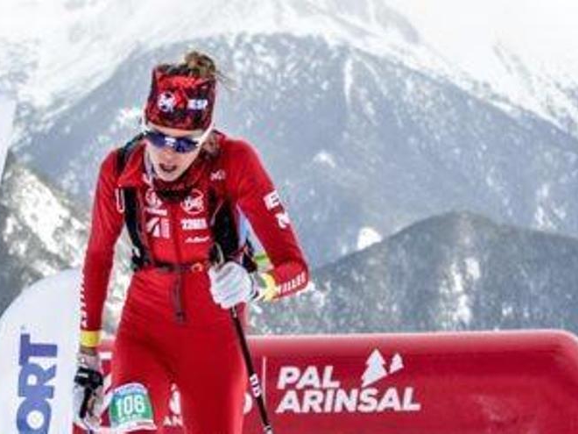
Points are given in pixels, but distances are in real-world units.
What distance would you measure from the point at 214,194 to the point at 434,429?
672cm

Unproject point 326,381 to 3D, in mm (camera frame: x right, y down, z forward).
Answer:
(399, 1765, 15260)

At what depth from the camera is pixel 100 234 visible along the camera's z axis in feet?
31.5

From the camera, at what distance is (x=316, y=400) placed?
15.2 m

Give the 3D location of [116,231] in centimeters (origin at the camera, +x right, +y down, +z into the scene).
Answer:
(-117, 10, 957)

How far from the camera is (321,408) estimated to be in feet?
50.0

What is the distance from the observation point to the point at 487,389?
1531 centimetres

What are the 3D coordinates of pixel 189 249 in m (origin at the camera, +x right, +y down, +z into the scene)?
(-0.66, 0.22, 9.49)

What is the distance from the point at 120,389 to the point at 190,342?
0.59 m

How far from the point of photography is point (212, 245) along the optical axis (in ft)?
31.3

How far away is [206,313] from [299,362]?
575 centimetres

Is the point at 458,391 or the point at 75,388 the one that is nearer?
the point at 75,388

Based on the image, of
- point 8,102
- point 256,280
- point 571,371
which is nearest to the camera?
point 256,280

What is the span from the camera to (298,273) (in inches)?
368

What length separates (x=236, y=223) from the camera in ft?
31.5

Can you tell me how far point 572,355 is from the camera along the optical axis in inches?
597

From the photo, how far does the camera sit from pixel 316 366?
15273mm

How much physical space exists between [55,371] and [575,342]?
18.3 ft

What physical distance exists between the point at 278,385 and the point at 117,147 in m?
6.29

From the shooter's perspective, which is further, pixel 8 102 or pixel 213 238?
pixel 8 102

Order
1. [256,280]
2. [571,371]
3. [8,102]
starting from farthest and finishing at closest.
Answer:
[571,371], [8,102], [256,280]

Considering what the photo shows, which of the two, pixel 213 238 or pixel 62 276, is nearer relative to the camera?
pixel 213 238

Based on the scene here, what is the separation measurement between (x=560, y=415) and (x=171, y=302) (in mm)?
6916
